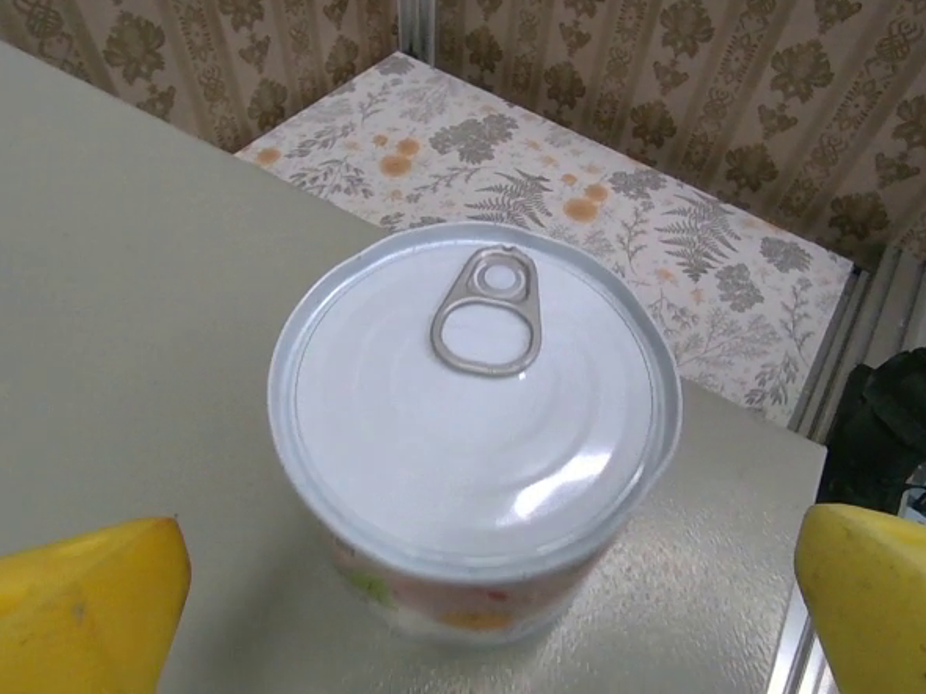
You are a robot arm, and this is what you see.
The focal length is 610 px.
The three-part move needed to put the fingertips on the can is 0.2 cm to the left, 1.2 cm up and 2.5 cm forward.
